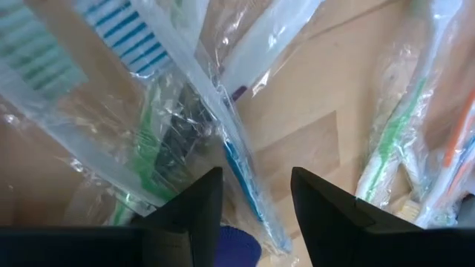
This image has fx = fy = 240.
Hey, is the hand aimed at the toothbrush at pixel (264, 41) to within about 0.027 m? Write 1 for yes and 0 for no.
0
